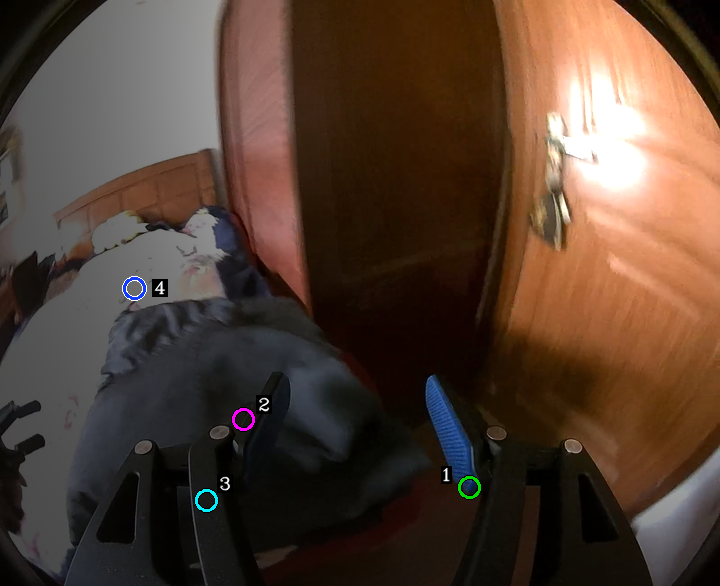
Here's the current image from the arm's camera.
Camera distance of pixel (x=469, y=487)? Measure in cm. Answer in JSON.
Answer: {"answer_cm": 6.5}
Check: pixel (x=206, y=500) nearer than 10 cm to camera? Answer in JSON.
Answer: {"answer": true}
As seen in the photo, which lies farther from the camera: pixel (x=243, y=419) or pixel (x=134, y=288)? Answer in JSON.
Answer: {"answer": "pixel (x=134, y=288)"}
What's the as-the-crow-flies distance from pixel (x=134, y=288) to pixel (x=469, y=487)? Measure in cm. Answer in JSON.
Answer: {"answer_cm": 107.5}
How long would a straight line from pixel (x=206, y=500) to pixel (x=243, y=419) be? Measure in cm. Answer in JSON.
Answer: {"answer_cm": 3.5}
